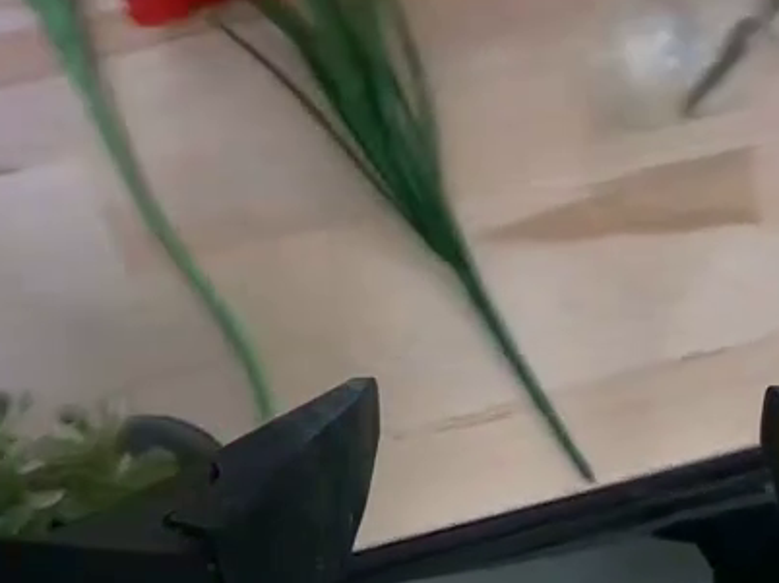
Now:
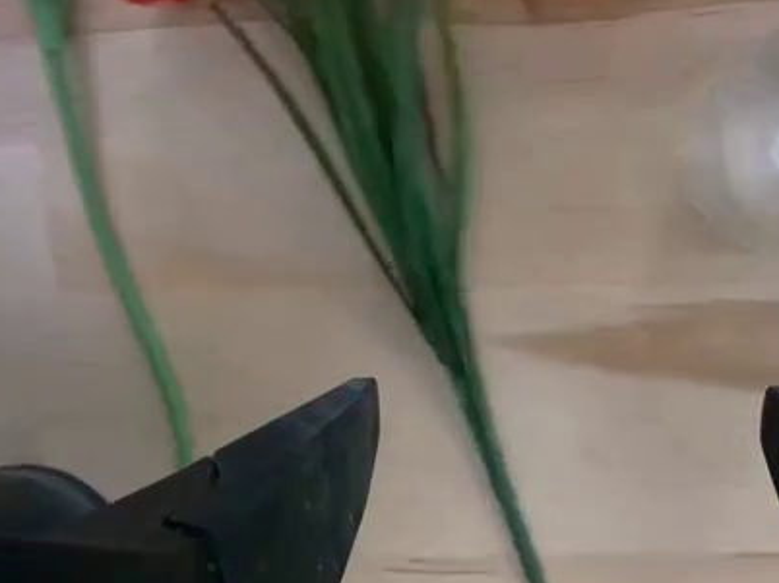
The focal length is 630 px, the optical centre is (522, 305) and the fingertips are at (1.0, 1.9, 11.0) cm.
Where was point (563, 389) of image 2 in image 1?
[541, 260]
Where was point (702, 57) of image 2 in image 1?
out of view
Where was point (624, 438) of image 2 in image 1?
[592, 288]
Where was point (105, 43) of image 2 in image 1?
[123, 63]
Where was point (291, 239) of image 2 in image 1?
[307, 194]
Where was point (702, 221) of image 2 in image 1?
[616, 114]
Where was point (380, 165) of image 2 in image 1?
[372, 120]
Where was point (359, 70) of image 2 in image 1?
[345, 45]
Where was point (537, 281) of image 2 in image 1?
[506, 184]
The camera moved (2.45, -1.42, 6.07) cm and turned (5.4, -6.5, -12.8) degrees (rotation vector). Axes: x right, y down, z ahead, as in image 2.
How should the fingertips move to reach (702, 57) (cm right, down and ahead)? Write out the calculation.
Same point in image 1: out of view, so can't triangulate
Depth ≈ 17.6 cm
Right of the camera = (x − centre x) × depth ÷ focal length = (702 − 522) × 17.6 ÷ 630 = 5.0 cm
Down from the camera = (y − centre y) × depth ÷ focal length = (57 − 305) × 17.6 ÷ 630 = -6.9 cm
Offset = (right, down, depth) − fingertips = (5.0, -6.9, 17.6) − (1.0, 1.9, 11.0) = (4.0, -8.8, 6.6) cm
Would closing now pinch that exact spot? no
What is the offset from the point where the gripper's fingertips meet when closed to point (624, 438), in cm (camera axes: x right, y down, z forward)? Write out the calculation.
Same point in image 1: (592, 288)
Lens distortion: small
Corrected for the turn = (592, 288) rotated by (-5.4, 6.5, 12.8) degrees = (661, 372)
Parallax in y = 372 − 438 = -66 px
Pixels from centre = 372 − 305 = 67 px
Depth = (focal length × move down − pixels from centre × move ahead) ÷ parallax = (630 × (-1.42) − 67 × 6.07) ÷ (-66) = (-894.6 − 406.69) ÷ (-66) = -1301.29 ÷ (-66) = 19.7 cm
Right of the camera = (x − centre x) × depth ÷ focal length = (624 − 522) × 19.7 ÷ 630 = 3.2 cm
Down from the camera = (y − centre y) × depth ÷ focal length = (438 − 305) × 19.7 ÷ 630 = 4.2 cm
Offset = (right, down, depth) − fingertips = (3.2, 4.2, 19.7) − (1.0, 1.9, 11.0) = (2.2, 2.3, 8.7) cm
Would closing now pinch that exact spot? no
